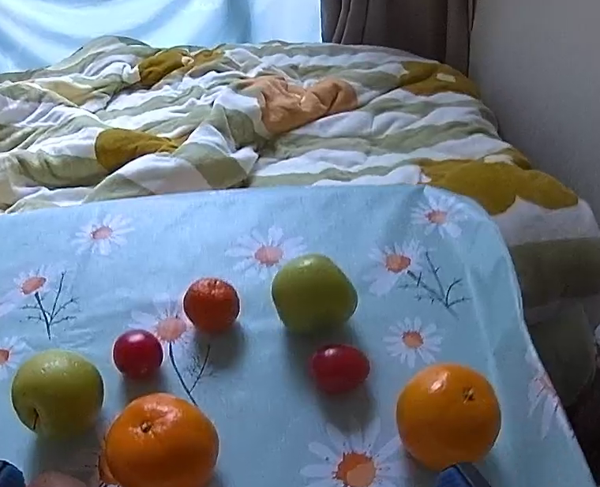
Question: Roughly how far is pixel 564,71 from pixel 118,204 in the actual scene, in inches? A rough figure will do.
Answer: about 36 in

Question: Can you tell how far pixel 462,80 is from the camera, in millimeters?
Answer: about 1117 mm

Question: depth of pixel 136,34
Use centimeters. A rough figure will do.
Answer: about 145 cm

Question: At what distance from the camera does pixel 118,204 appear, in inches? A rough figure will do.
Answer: about 17 in

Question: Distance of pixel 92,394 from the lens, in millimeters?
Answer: about 240 mm

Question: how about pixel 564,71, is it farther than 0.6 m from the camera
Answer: yes

